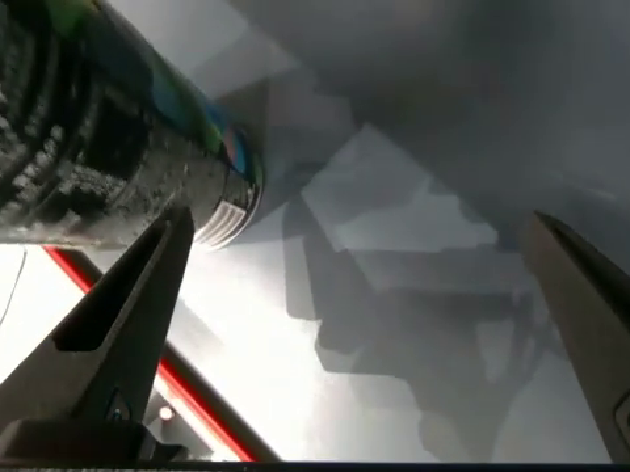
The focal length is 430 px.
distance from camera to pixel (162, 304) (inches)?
4.1
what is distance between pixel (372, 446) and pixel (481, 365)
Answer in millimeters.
64
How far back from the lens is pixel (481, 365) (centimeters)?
20.1
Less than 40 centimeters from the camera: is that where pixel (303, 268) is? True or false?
True.
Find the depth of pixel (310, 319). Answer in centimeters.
21.1
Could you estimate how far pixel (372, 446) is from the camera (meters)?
0.201
